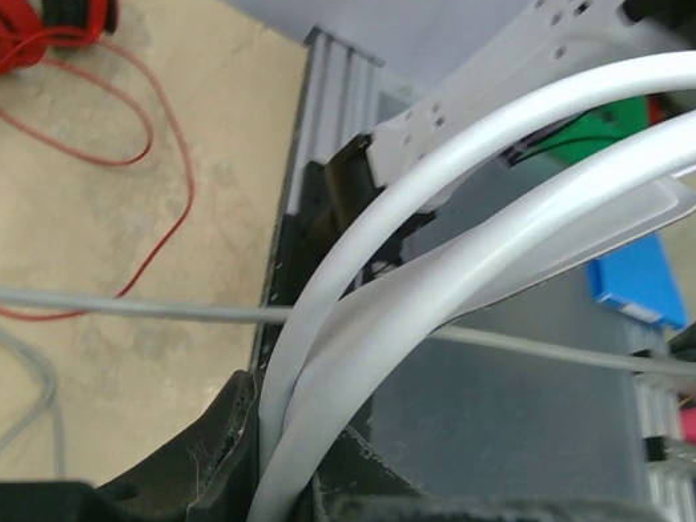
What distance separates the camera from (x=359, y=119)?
2.197 ft

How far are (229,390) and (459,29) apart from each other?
2.117 feet

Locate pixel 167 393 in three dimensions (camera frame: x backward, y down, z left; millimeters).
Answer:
(-433, 103, 141)

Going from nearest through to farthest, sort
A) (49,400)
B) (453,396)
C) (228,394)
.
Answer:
1. (228,394)
2. (49,400)
3. (453,396)

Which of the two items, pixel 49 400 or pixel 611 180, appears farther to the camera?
pixel 49 400

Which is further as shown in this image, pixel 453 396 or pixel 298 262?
pixel 453 396

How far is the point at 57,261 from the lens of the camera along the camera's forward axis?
427 mm

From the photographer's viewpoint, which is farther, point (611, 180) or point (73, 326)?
point (73, 326)

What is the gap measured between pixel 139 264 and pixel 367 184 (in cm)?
19.9

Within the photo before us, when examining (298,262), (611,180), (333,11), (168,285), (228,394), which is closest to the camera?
(611,180)

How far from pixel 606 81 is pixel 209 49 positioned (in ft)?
1.858

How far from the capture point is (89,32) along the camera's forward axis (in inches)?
18.40

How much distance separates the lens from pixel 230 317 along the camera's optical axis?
0.482m

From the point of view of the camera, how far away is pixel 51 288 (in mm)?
417

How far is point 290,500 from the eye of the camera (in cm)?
8.5

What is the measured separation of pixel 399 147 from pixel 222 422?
337 millimetres

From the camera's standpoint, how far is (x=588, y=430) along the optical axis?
27.08 inches

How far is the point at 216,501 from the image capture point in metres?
0.069

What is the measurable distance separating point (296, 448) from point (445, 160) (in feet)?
0.184

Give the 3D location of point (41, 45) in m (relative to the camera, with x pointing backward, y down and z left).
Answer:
(-0.437, -0.168, 0.240)

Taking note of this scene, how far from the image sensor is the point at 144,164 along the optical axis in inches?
19.81

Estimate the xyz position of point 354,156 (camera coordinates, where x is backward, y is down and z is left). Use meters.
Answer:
(-0.451, -0.081, -0.004)

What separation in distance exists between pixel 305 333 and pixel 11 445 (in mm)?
354
